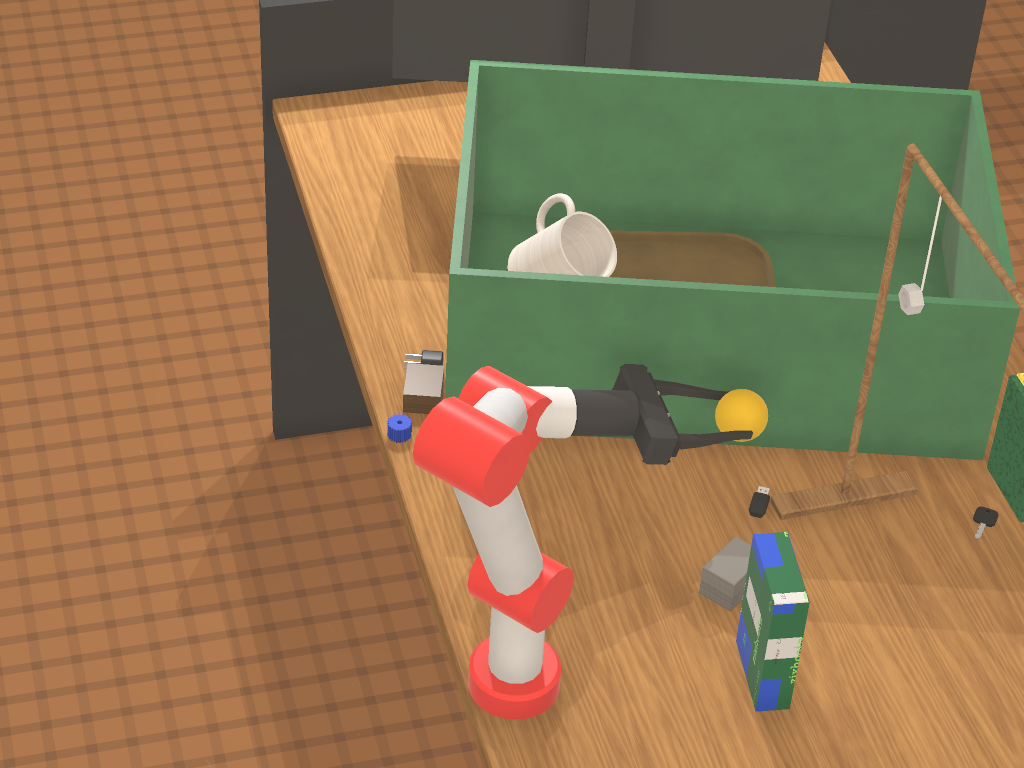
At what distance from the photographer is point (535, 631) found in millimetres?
2220

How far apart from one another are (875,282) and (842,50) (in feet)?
3.672

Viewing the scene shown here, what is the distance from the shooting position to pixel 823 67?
3181 mm

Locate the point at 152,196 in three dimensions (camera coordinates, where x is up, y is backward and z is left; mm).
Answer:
(310, -3894, 595)

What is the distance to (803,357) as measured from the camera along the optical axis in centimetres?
252.4

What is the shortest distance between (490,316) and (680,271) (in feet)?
1.314

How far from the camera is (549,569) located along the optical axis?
2204 millimetres

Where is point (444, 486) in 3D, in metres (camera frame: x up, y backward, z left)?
(-0.111, -2.545, 0.073)

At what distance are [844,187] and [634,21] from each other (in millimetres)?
327

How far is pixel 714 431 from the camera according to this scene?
2602 millimetres

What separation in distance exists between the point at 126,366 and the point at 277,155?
593 millimetres

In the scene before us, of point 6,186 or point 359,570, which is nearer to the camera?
point 359,570

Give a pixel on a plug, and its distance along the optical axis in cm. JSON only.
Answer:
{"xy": [759, 502], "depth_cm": 253.5}

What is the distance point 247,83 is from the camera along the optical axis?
4.149m

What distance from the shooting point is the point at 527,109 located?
2797 millimetres

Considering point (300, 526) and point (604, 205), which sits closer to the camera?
point (604, 205)

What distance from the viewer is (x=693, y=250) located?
286.1 cm

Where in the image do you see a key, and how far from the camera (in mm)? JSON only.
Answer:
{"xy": [984, 519], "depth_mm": 2539}

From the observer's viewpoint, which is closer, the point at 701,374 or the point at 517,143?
the point at 701,374
